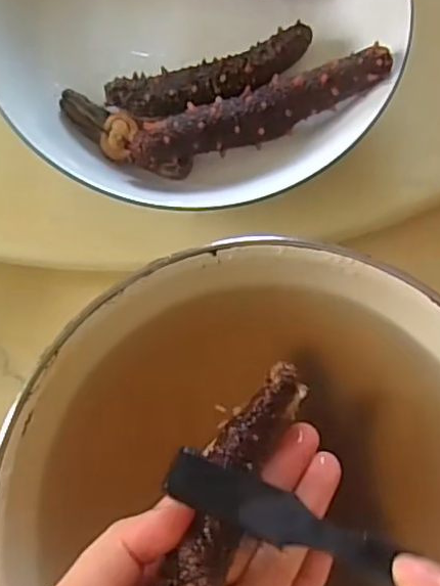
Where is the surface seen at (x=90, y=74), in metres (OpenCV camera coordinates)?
(-0.059, -0.101, 0.288)

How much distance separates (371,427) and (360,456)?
0.046 feet

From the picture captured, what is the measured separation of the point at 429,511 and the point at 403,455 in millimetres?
25

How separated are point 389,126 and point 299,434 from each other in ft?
0.500

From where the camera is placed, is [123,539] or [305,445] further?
[305,445]

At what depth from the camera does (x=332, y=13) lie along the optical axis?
0.295m

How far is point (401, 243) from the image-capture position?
333 millimetres

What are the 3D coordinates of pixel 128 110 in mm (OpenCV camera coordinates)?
(-39, -79, 271)

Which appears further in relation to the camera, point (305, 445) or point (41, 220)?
point (41, 220)

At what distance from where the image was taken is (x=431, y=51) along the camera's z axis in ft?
0.991

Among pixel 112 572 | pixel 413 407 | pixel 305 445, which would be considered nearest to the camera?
pixel 112 572

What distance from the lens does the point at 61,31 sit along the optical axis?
28.5 centimetres

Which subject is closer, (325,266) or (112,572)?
(112,572)

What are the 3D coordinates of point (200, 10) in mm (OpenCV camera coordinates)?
(-10, -136, 302)

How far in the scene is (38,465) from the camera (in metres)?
0.247

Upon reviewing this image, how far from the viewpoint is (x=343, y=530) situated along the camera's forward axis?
28.4 cm

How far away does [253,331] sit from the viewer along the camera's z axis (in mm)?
293

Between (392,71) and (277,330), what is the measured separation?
12.4cm

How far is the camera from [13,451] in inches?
9.16

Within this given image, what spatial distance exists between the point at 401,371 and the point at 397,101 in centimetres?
12.7

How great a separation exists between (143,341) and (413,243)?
0.506ft

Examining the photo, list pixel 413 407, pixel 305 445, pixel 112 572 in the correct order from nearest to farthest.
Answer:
pixel 112 572
pixel 305 445
pixel 413 407

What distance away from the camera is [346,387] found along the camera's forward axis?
0.295 metres
